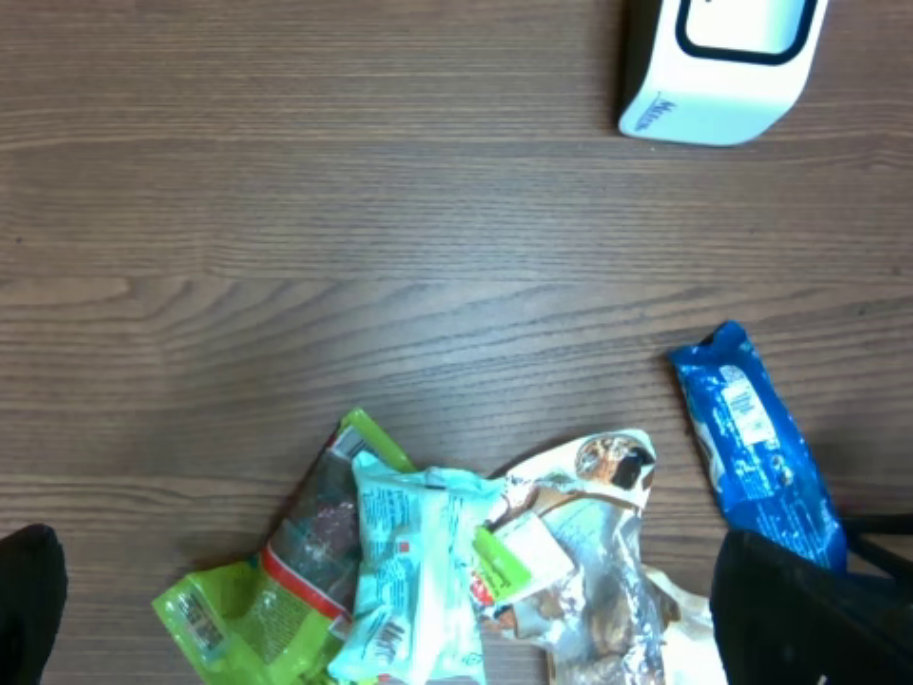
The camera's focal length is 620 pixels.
what sideways move puts the gripper in line with the packet at <765, 476>?
[A] right by 0.225 m
[B] left by 0.225 m
Answer: A
How far must the end effector move forward until its tips are level with the packet at <765, 476>?
[A] 0.219 m
[B] 0.343 m
Answer: A
